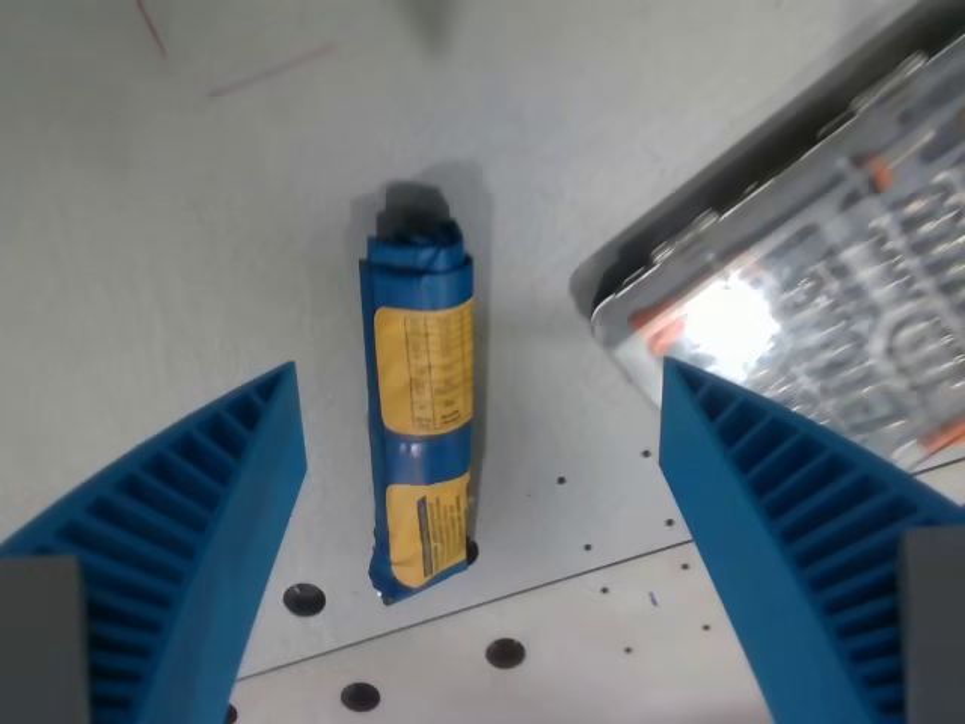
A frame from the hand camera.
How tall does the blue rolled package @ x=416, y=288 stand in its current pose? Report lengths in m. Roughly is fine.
0.03 meters
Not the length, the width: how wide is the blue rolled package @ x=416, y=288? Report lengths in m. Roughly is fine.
0.04 meters
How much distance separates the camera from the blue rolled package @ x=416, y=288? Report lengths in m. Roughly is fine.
0.30 meters
